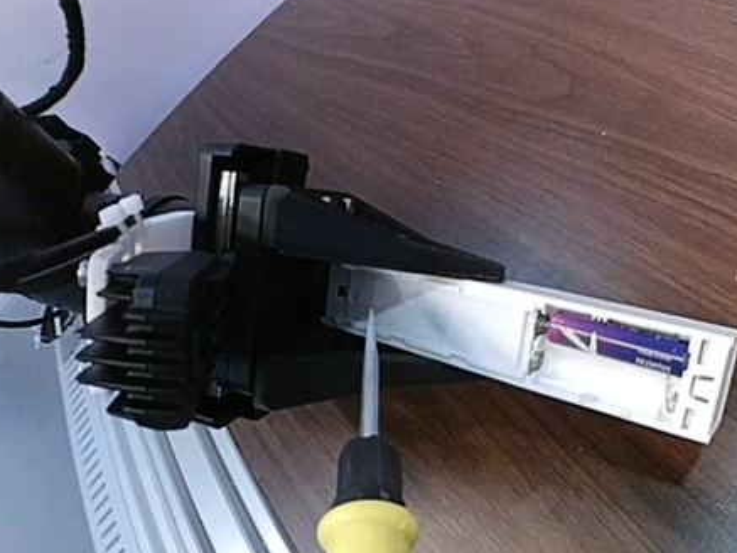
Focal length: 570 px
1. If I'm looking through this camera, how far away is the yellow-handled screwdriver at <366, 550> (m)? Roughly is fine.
Depth: 0.09 m.
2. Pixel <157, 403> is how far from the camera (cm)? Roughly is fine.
Pixel <157, 403> sits about 12 cm away.
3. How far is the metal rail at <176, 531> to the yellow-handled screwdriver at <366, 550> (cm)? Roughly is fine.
It comes to 24 cm.
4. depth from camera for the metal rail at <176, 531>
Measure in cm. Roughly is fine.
The camera is 28 cm from the metal rail at <176, 531>.
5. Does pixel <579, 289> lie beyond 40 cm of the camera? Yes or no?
no
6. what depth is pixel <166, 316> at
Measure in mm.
111 mm, roughly.
